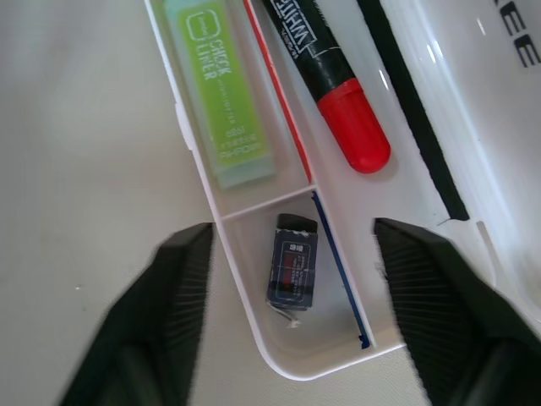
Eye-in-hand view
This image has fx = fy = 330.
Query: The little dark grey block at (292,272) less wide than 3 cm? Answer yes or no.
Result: yes
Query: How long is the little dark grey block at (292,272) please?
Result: 3.6 cm
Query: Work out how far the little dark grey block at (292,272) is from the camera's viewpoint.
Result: 12.7 cm
